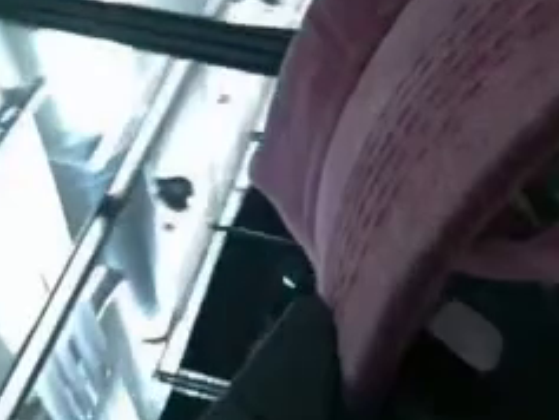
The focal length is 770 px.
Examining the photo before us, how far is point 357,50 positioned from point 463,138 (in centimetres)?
2.5

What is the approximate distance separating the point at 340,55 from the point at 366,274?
0.102 feet

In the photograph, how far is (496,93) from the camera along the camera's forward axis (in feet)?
0.251

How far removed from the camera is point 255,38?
2.318 feet

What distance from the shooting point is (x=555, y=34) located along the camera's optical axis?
0.073m

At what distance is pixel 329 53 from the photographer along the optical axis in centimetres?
10.3

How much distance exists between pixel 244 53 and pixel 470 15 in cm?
63.8

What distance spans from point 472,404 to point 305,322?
2.3 cm

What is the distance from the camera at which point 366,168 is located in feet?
0.301

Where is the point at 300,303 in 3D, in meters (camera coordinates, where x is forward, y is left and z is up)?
(0.093, -0.003, -0.011)

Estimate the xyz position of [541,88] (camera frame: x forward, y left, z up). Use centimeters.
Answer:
(7.2, -2.5, 1.2)

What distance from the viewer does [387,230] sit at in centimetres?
8.6

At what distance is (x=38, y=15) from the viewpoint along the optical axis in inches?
28.44

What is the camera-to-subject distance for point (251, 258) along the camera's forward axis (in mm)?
2618

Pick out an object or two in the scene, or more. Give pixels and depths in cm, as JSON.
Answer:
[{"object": "stitched maroon brim", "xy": [520, 55], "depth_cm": 7.5}]
